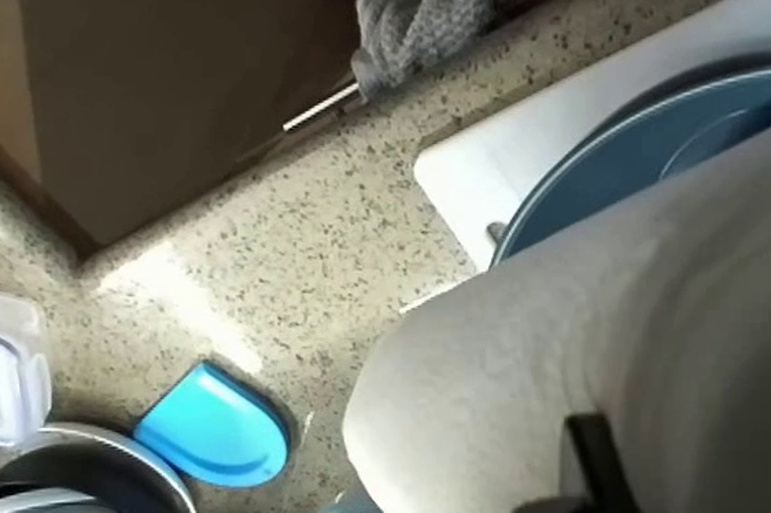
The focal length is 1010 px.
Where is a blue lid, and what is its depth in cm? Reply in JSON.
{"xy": [211, 430], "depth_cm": 76.4}
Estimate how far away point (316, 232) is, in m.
0.63
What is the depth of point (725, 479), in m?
0.14
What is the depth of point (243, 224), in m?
0.64
